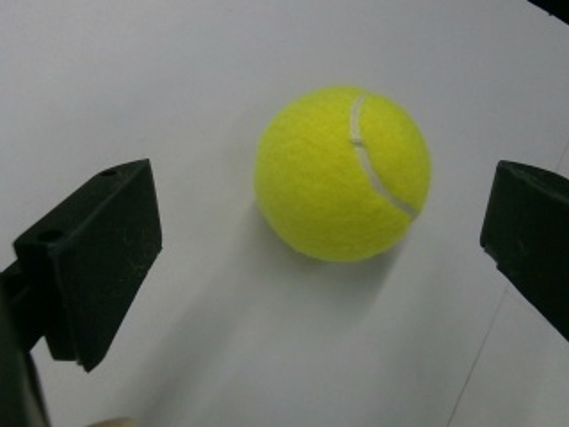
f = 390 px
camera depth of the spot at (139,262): 90 mm
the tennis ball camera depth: 120 mm
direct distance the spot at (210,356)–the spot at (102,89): 136 mm
